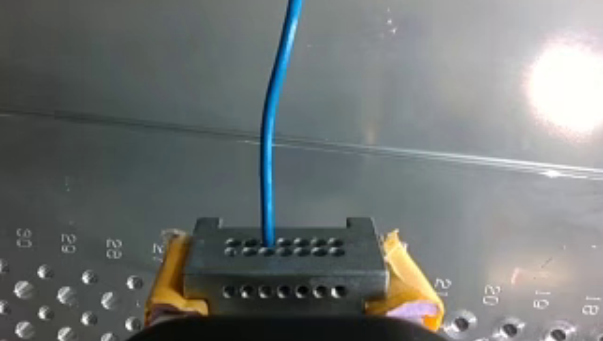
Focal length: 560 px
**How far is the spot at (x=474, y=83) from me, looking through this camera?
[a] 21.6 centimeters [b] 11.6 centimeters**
a

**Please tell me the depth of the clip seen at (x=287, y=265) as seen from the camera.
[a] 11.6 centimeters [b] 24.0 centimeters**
a

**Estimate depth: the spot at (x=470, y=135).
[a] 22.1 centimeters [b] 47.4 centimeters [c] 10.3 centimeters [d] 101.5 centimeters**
a

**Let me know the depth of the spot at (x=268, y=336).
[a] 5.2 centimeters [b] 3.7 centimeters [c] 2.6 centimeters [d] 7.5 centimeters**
d

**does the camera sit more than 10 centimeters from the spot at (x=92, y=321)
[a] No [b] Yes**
b

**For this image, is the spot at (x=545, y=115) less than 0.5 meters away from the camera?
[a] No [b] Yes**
b

